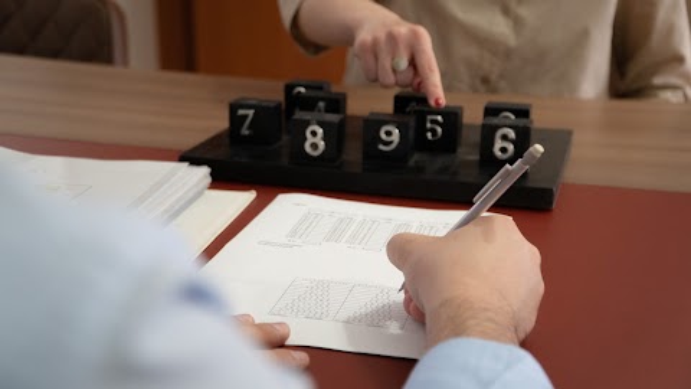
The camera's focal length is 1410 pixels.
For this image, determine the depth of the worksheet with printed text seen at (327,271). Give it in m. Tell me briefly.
About 1.168m from the camera.

